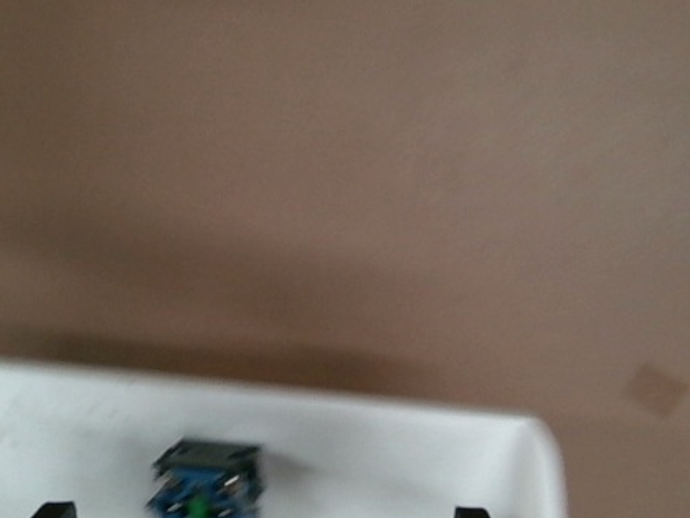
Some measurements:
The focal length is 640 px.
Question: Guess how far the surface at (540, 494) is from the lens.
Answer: Roughly 9 inches

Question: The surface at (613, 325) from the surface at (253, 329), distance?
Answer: Roughly 8 inches

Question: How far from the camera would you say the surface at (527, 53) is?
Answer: Roughly 14 inches

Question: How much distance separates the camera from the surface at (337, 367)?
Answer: Roughly 15 inches

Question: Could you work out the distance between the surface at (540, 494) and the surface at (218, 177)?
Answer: Roughly 10 inches

